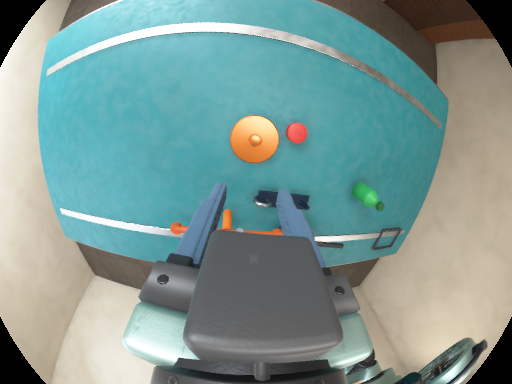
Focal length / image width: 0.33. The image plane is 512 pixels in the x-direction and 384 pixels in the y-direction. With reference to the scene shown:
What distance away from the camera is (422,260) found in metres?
1.44

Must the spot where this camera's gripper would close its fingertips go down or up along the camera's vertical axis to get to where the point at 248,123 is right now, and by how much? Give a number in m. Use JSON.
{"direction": "up", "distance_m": 0.193}

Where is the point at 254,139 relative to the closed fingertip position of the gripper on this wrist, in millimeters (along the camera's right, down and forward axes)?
(0, -146, 287)

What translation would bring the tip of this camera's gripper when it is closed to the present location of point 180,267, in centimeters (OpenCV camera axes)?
(-2.5, 2.7, -11.1)

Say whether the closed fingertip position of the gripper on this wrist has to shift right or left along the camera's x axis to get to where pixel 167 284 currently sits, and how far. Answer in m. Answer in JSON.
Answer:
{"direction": "left", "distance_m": 0.027}

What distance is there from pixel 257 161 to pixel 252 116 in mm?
134

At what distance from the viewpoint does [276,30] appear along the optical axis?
33.6 cm

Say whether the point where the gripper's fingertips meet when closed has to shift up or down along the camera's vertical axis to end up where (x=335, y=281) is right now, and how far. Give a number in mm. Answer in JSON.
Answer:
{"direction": "down", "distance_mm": 35}

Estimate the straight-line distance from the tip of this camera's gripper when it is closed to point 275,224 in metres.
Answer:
0.47

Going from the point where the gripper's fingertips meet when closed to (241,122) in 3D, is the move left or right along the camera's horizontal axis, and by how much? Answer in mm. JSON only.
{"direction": "left", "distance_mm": 36}

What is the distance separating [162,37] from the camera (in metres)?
0.30

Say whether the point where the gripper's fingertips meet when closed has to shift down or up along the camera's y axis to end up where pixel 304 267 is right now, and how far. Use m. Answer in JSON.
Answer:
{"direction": "down", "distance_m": 0.017}

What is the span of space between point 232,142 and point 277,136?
0.13m

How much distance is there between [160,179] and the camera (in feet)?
1.64

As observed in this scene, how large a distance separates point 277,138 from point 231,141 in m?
0.13

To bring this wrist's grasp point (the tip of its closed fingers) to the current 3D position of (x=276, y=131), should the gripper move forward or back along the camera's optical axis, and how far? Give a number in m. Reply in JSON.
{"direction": "forward", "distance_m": 0.303}

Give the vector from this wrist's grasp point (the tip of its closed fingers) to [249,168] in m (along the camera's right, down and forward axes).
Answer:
(-0.016, -0.074, 0.351)

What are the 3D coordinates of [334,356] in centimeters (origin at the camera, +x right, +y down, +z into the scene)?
(2.3, 4.8, 3.0)

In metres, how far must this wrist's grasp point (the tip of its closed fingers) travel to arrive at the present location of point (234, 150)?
0.34

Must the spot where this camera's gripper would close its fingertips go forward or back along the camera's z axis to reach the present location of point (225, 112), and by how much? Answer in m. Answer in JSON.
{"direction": "forward", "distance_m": 0.271}
